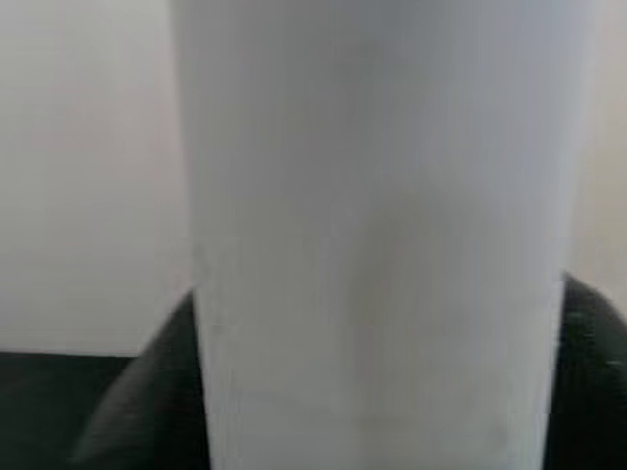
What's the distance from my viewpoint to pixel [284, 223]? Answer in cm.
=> It's 6.1 centimetres away.
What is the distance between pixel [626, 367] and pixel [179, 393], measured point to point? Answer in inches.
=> approx 2.0 inches
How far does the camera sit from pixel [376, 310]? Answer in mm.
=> It's 59 millimetres away.
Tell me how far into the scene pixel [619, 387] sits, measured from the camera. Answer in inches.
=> Roughly 2.5 inches.
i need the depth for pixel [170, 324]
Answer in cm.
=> The camera is 7.8 centimetres from pixel [170, 324].
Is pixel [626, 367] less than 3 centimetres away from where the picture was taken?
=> no
